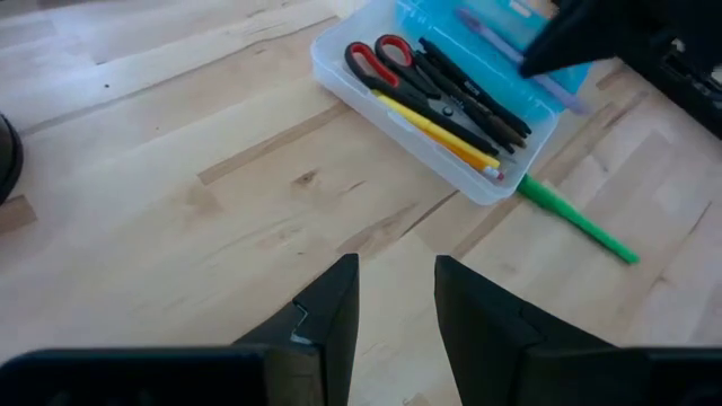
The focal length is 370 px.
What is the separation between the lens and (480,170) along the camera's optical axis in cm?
34.7

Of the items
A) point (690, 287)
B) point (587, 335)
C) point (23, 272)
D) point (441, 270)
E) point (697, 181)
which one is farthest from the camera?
point (697, 181)

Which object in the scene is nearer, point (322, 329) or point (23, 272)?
point (322, 329)

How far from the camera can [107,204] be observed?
9.69 inches

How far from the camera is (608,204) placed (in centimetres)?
38.2

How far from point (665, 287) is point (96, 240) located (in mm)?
482

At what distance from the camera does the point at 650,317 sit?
32.7 cm

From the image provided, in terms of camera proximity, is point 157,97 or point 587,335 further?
point 157,97

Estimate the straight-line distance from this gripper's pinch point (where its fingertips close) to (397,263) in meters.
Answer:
0.176

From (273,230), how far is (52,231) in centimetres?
13.7

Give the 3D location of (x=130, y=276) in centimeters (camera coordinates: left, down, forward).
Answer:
(14.7, 4.4, 22.8)

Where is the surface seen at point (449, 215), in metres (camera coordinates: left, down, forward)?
(-0.075, 0.008, 0.319)

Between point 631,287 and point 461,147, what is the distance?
0.206m

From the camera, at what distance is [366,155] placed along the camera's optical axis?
32.4 cm

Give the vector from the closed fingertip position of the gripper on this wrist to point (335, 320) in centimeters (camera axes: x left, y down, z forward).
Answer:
(1.5, 0.2, -4.2)

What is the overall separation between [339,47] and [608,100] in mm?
359

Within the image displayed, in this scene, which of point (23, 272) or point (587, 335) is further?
point (23, 272)

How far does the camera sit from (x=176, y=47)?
327 mm

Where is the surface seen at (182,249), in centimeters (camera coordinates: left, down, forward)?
(12.2, 2.9, 24.5)

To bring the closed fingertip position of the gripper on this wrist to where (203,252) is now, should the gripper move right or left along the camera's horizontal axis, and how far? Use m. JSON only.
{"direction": "left", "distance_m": 0.119}

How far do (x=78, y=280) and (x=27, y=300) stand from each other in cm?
2.5

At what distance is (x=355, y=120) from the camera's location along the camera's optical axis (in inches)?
13.39

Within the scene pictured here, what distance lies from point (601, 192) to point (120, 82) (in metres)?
0.470

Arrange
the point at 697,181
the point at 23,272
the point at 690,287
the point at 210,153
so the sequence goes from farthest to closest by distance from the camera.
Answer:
the point at 697,181
the point at 690,287
the point at 210,153
the point at 23,272

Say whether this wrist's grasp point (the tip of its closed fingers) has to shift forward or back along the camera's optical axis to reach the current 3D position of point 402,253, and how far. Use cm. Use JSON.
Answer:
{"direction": "forward", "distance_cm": 17.9}

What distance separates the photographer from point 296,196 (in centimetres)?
28.7

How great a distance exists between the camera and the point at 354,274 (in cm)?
9.1
